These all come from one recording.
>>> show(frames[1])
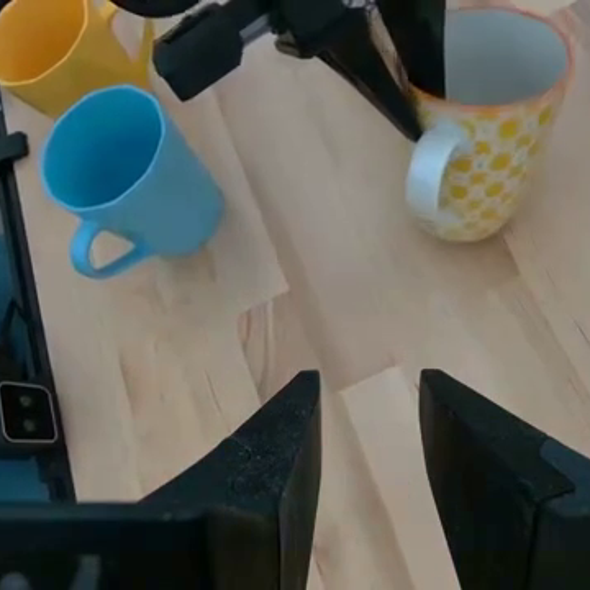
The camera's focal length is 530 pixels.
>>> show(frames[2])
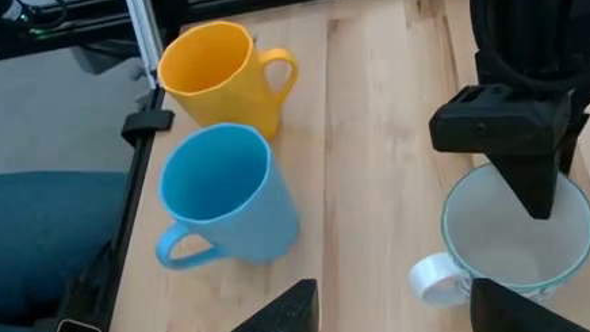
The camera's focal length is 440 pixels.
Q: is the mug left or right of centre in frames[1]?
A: Left
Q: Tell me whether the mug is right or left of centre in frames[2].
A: Right
